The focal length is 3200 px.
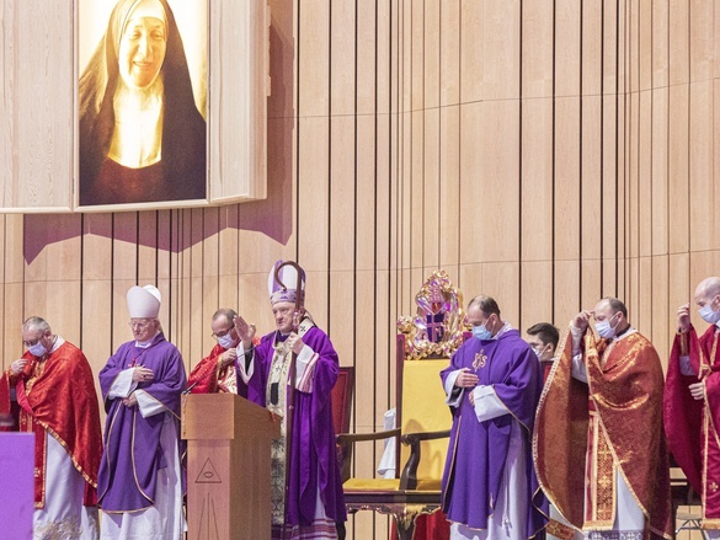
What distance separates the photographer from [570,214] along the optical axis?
21.7 meters

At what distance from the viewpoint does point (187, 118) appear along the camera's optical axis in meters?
24.0

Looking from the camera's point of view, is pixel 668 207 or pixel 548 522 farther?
pixel 668 207

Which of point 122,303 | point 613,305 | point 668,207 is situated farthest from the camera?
point 122,303

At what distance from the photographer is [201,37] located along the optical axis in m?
23.9

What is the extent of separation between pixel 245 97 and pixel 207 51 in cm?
61

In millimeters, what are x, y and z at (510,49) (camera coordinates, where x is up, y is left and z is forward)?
(1525, -1040, 22129)

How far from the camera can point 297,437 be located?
1829cm

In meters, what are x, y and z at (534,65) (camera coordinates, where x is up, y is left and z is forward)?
(1.41, -1.20, 22.00)

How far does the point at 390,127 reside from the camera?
23418 millimetres

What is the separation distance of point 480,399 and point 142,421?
9.15 ft

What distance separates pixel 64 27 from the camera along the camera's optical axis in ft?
80.6

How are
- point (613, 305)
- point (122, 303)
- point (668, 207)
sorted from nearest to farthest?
1. point (613, 305)
2. point (668, 207)
3. point (122, 303)

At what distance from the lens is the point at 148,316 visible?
20294mm

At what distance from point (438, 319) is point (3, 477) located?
981 centimetres

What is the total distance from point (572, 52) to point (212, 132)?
322cm

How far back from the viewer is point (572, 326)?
17.4m

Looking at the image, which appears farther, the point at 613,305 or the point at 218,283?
the point at 218,283

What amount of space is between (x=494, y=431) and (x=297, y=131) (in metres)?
6.52

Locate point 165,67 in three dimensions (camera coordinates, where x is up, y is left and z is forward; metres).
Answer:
(1.54, 1.47, 24.20)

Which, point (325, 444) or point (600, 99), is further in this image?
point (600, 99)

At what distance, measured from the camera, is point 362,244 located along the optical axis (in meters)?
23.3

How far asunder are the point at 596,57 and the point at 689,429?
5071 mm
